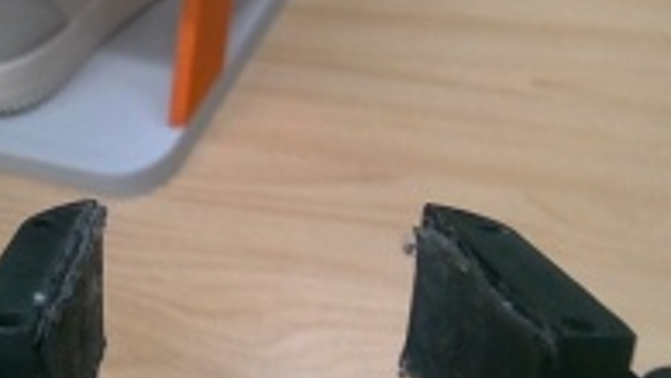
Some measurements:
Q: Which is farther away in this picture, point column 517, row 221 or point column 597, row 80?
Options: point column 517, row 221 | point column 597, row 80
A: point column 597, row 80
Q: In this photo, does point column 36, row 125 lie less than 0.4 m from the point the shot was taken from?
Options: No | Yes
A: Yes
Q: How far is it from point column 36, row 125 over to point column 338, row 12?
Options: 0.309 m | 0.068 m | 0.032 m | 0.145 m
A: 0.145 m
Q: how far away is point column 517, row 221 from point column 597, row 80
Options: 0.080 m | 0.230 m | 0.136 m
A: 0.080 m
Q: Camera distance of point column 338, row 12?
Options: 0.191 m | 0.349 m
A: 0.349 m
Q: Which is closer: point column 480, row 180, point column 562, row 56?
Options: point column 480, row 180 | point column 562, row 56
A: point column 480, row 180
Q: Please tell me the depth of point column 252, row 238 as seen from the camera.
Options: 0.502 m | 0.984 m | 0.131 m | 0.256 m
A: 0.256 m
